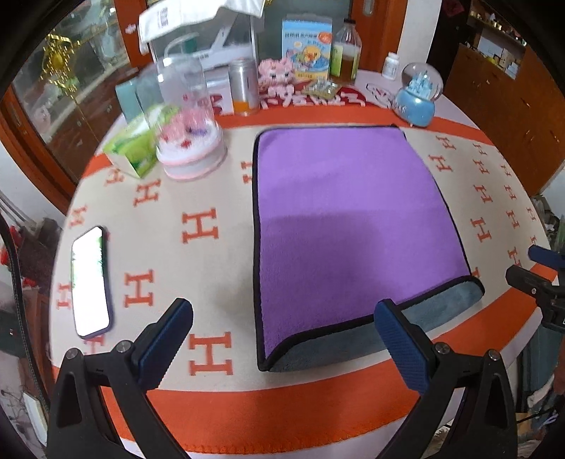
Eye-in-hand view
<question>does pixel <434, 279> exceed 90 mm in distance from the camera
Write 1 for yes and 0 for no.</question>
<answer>1</answer>
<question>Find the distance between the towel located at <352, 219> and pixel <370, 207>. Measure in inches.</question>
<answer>1.3 in</answer>
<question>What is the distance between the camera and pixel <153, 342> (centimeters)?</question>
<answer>7.1 cm</answer>
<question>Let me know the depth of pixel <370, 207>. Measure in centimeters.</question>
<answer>26.1 cm</answer>
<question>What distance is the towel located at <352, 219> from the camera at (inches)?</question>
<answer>9.9 in</answer>
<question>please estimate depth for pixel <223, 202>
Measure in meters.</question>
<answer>0.270 m</answer>
